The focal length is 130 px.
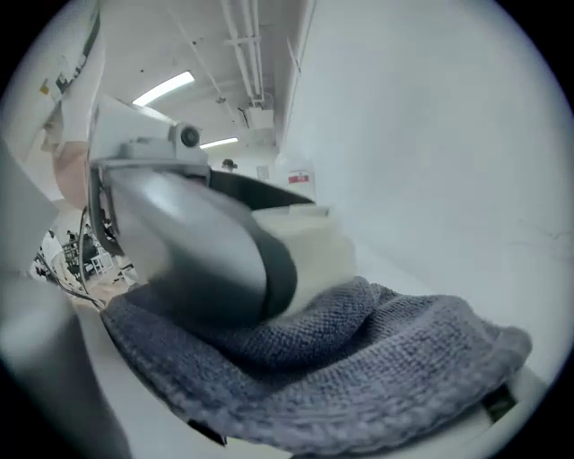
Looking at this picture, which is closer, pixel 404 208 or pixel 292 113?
pixel 404 208

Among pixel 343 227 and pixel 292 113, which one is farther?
pixel 292 113

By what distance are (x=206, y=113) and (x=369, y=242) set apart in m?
4.367

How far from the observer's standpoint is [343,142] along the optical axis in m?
0.550

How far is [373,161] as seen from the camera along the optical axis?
0.386 meters

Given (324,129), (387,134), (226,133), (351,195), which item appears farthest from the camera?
(226,133)

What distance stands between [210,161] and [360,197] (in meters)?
5.593

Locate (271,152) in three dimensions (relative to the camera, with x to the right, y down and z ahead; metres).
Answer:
(-0.545, -2.812, 4.560)

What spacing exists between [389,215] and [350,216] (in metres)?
0.251

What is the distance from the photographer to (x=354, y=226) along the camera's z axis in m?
0.576

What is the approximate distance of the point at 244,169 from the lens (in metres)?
4.658

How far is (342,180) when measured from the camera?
0.635m

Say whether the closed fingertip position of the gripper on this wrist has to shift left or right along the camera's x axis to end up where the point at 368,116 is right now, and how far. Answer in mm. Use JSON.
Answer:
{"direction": "right", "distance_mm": 287}

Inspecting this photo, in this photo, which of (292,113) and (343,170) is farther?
(292,113)

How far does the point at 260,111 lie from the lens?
89.81 inches

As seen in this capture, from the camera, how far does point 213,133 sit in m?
3.472

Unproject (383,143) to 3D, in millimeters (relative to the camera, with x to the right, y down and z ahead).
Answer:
(295, -260, 319)

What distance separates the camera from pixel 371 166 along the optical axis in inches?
15.75

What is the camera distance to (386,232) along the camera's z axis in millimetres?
381

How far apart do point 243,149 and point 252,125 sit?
6.091 feet

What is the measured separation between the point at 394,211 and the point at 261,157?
201.89 inches

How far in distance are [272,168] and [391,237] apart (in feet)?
16.435

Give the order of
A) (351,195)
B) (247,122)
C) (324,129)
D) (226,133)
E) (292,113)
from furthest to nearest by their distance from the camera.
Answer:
(226,133)
(247,122)
(292,113)
(324,129)
(351,195)

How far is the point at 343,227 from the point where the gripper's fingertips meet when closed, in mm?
669

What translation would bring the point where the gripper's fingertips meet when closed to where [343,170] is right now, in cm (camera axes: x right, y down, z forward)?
(28.7, -33.9, 49.3)

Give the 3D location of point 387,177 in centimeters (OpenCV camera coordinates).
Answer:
(30.5, -15.8, 33.7)
